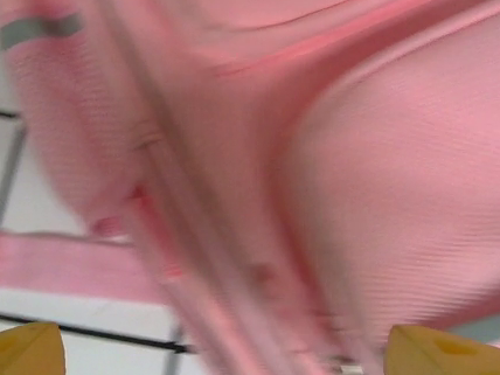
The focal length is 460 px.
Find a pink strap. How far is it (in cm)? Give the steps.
Location: (56, 264)
Endpoints: (62, 294), (69, 235)
Size in pixels = √((69 − 62)² + (294 − 235)²) = 59 px
Actual size ≈ 2.9 cm
Depth = focal length × actual size ÷ size in pixels = 460 × 2.9 ÷ 59 = 22.6 cm
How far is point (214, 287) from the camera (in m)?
0.16
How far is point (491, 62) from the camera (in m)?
0.15
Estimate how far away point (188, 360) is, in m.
0.22
